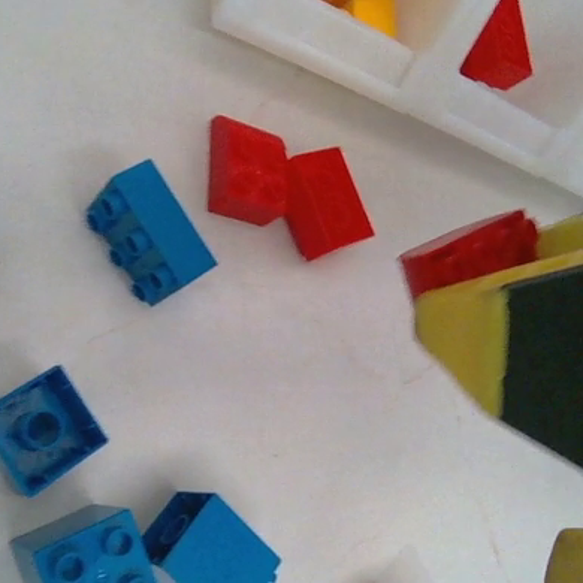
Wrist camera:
Imagine arms parked at each side of the frame. Which arm, left or right, would need to stretch more to reach the lego at <38, 432>?
Right
Suppose the lego at <38, 432> gets bumped rightward in the photo. Does that move it toward the centre?
Yes
